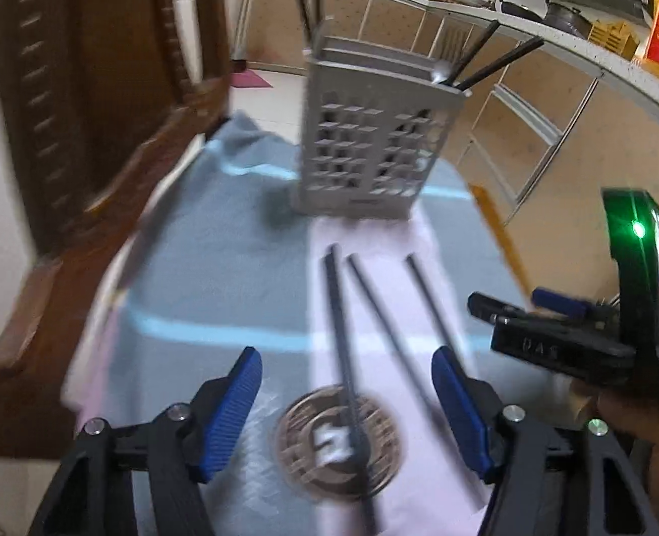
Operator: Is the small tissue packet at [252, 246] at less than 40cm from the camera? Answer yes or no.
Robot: No small tissue packet in view, so I can't say.
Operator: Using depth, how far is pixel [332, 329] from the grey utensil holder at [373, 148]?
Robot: Roughly 16.3cm in a straight line.
